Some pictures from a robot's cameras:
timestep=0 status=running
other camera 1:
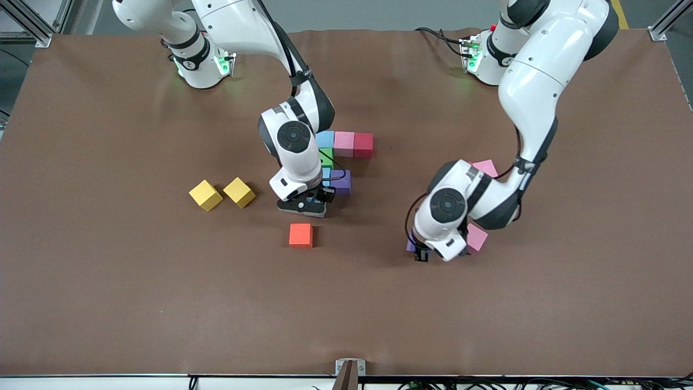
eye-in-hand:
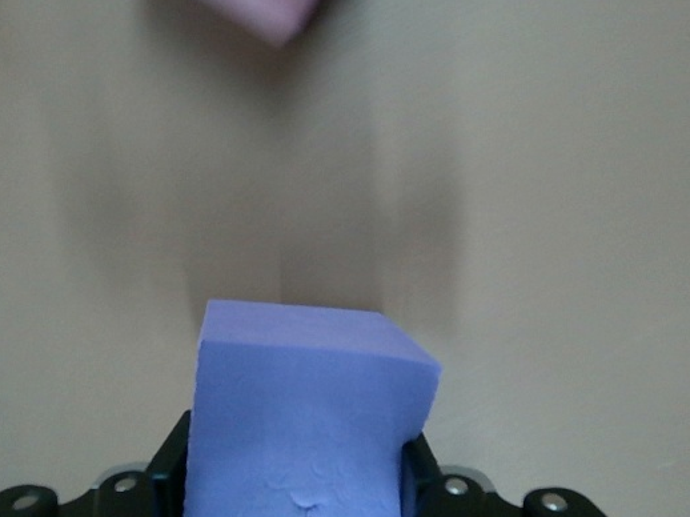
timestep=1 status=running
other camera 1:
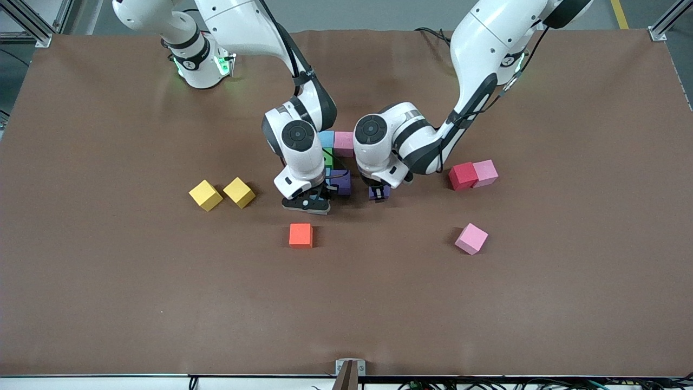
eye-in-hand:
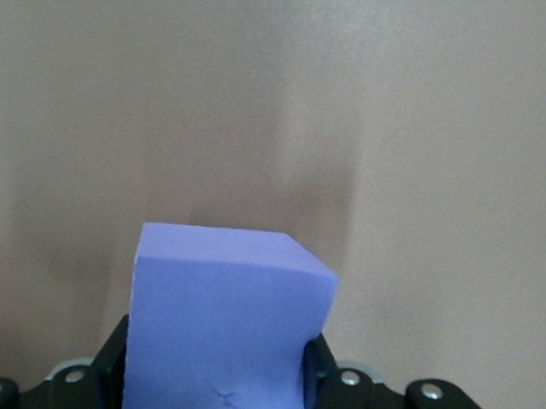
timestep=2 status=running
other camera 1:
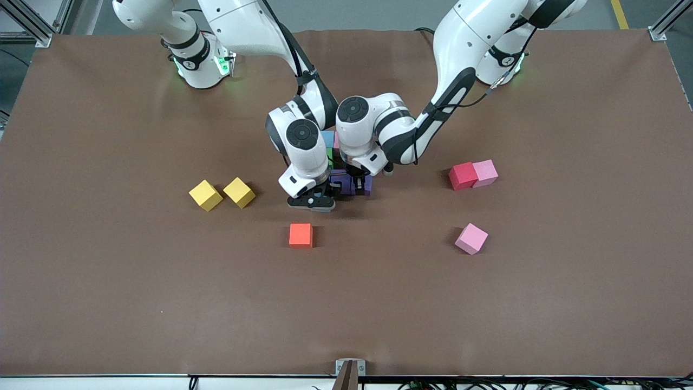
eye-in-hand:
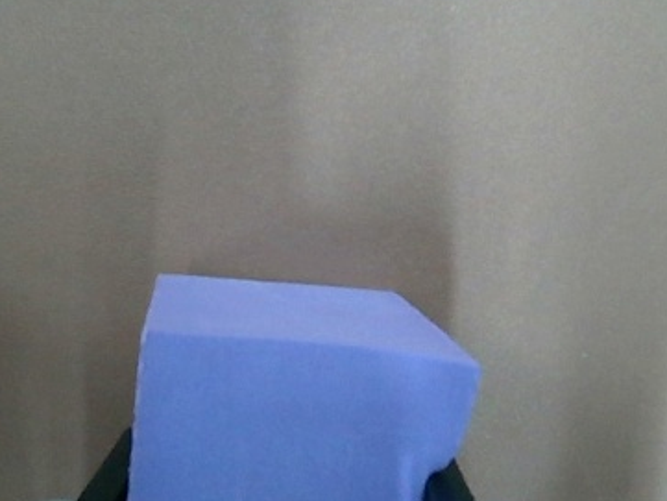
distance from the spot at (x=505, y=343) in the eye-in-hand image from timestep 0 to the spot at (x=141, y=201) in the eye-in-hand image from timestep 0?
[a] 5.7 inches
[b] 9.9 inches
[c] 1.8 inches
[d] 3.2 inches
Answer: [a]
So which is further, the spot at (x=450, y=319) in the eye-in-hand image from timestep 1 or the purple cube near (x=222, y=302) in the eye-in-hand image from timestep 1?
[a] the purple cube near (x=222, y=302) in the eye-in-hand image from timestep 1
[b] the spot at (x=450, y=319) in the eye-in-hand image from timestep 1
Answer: [b]
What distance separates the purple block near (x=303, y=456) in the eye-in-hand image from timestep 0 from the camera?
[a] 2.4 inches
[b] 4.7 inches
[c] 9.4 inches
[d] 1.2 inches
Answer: [b]
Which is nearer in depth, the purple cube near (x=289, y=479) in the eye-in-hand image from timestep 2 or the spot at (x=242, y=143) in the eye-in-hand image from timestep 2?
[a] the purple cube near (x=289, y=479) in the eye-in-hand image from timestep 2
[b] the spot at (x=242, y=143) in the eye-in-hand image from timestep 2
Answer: [a]
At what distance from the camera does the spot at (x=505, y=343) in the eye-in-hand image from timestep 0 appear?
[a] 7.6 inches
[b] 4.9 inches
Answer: [a]
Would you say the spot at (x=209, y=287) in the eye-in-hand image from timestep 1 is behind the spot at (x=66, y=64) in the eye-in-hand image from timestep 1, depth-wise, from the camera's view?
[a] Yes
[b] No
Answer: [b]
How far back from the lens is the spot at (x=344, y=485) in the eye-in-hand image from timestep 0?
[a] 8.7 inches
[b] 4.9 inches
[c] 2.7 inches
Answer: [b]
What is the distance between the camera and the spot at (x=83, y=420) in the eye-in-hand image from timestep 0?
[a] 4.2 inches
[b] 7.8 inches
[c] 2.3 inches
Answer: [b]
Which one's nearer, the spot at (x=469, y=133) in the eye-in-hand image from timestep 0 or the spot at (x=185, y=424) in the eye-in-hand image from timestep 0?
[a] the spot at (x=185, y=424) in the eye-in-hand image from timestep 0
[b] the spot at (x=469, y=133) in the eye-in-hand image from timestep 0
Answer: [a]
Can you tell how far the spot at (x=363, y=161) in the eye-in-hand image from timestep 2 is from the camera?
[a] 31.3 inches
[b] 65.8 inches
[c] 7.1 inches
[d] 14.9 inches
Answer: [c]
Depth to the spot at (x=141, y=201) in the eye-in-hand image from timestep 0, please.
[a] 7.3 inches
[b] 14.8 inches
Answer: [a]
